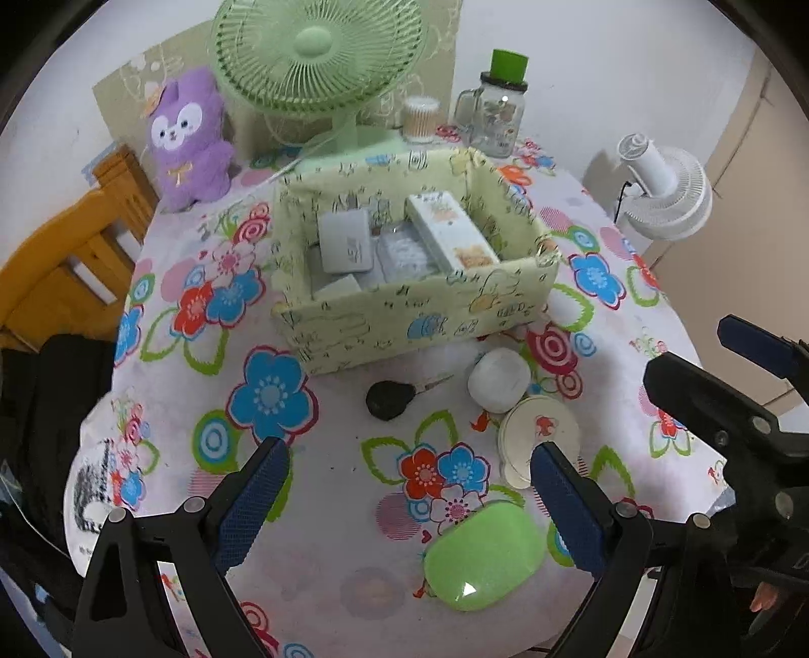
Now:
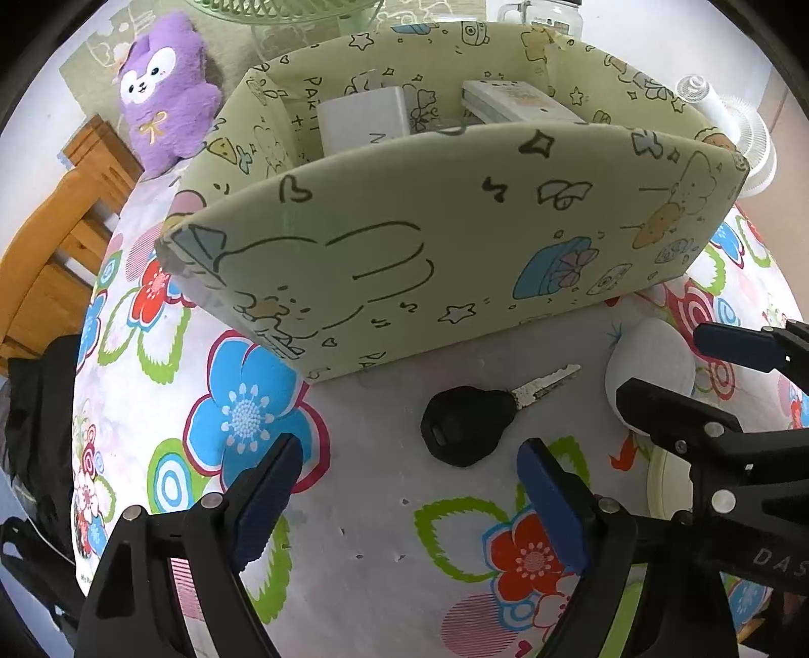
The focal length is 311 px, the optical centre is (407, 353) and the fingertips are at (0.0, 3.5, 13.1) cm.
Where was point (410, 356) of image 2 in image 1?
[362, 364]
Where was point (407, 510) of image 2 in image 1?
[357, 442]
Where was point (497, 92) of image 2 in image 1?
[424, 208]
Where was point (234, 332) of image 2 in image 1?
[266, 346]
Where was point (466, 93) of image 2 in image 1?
[407, 204]
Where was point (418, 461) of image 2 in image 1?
[364, 417]
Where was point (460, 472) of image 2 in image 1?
[385, 423]
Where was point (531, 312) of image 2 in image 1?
[423, 344]
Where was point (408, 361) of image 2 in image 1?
[360, 366]
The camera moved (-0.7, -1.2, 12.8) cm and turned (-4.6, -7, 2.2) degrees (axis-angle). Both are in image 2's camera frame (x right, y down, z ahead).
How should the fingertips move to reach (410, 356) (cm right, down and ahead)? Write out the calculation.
Match in image 1: (362, 364)
Lens distortion: too large to triangulate
Depth by eye ≈ 13.5 cm
Right of the camera = (x - centre x) * depth / focal length = (410 - 407) * 13.5 / 311 = 0.1 cm
Down from the camera = (y - centre y) * depth / focal length = (356 - 353) * 13.5 / 311 = 0.1 cm
Offset = (right, down, depth) - fingertips = (0.1, 0.1, 13.5) - (0.0, 3.5, 13.1) = (0.1, -3.4, 0.4) cm
Would closing now pinch that exact spot? no
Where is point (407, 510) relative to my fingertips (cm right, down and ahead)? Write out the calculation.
Match in image 1: (357, 442)
Lens distortion: too large to triangulate
Depth by eye ≈ 11.3 cm
Right of the camera ≈ 0.0 cm
Down from the camera ≈ 6.3 cm
Offset = (right, down, depth) - fingertips = (0.0, 6.3, 11.3) - (0.0, 3.5, 13.1) = (0.0, 2.8, -1.8) cm
Would closing now pinch that exact spot? no
